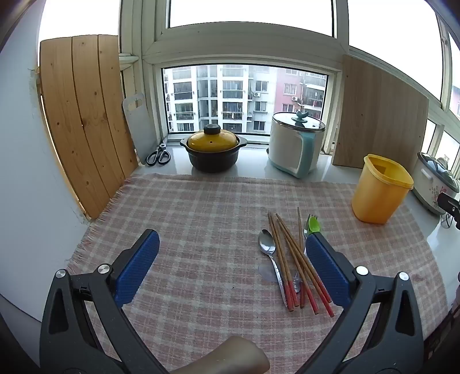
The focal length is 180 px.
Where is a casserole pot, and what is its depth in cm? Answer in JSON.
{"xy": [213, 148], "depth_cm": 47.1}
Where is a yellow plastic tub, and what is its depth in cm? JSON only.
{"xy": [377, 201], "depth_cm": 30.2}
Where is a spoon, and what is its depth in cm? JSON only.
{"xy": [266, 240], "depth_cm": 32.2}
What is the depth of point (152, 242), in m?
0.098
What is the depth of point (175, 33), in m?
0.425
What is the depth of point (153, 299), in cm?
22.5
